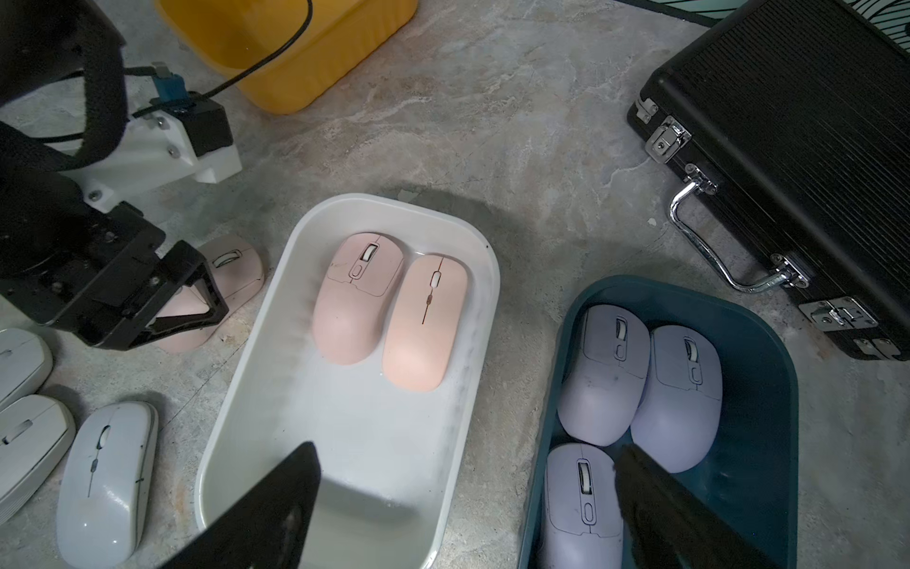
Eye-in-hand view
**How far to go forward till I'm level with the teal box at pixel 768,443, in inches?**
3.8 in

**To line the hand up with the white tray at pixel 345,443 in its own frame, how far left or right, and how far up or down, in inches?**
3.9 in left; 5.8 in down

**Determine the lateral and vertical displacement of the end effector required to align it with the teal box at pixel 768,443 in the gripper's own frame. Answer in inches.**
8.7 in right; 4.4 in down

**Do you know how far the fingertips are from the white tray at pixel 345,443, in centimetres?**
21.5 cm

